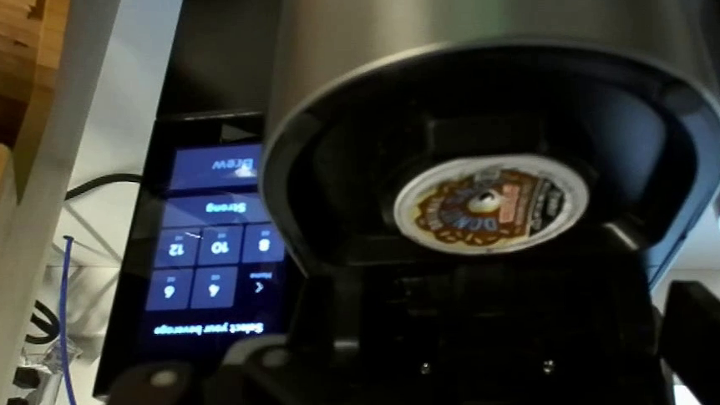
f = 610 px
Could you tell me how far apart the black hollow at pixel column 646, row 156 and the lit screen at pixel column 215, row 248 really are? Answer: 15.9 cm
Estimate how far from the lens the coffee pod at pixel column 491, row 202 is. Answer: 16.7 cm
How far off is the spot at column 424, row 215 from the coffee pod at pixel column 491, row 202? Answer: 1.9 cm
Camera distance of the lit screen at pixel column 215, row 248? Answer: 24.3 cm
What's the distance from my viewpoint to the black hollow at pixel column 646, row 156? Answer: 15.7 cm
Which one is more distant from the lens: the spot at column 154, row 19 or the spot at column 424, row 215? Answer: the spot at column 154, row 19
